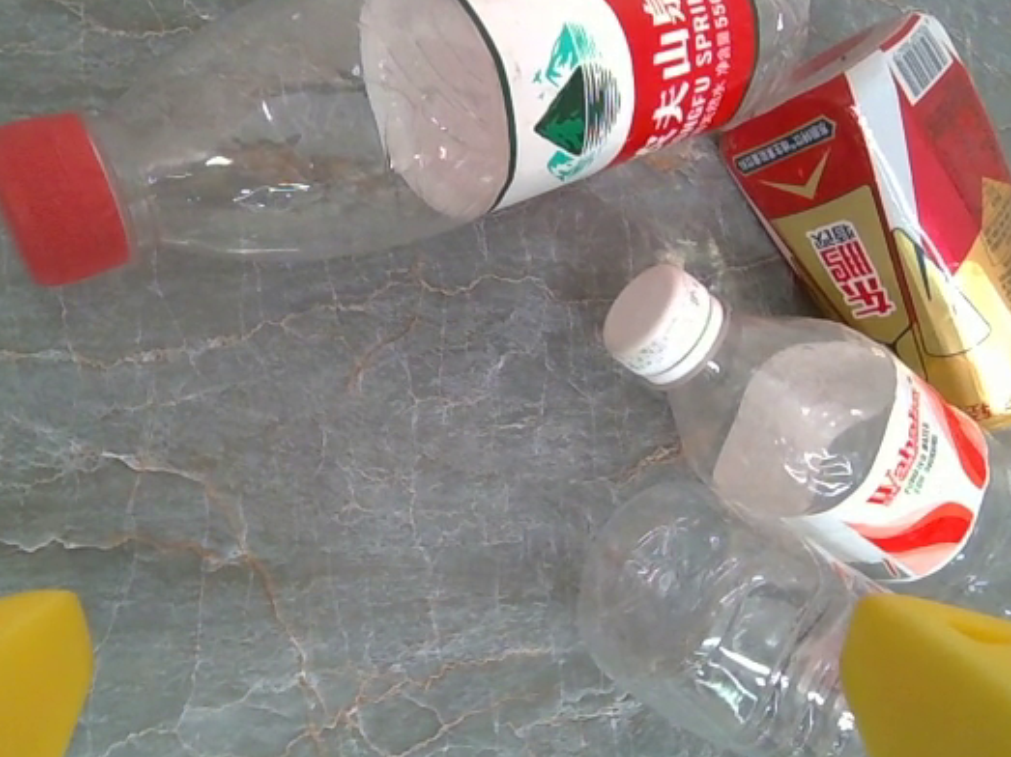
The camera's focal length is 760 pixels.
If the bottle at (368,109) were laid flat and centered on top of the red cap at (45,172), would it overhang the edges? yes
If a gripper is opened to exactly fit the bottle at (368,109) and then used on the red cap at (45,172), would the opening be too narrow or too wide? too wide
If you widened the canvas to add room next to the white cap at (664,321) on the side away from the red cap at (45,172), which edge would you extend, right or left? right
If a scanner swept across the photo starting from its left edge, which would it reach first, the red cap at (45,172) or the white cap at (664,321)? the red cap
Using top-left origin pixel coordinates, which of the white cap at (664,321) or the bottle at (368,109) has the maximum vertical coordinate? the white cap
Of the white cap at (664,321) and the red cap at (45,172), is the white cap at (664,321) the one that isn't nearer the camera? yes
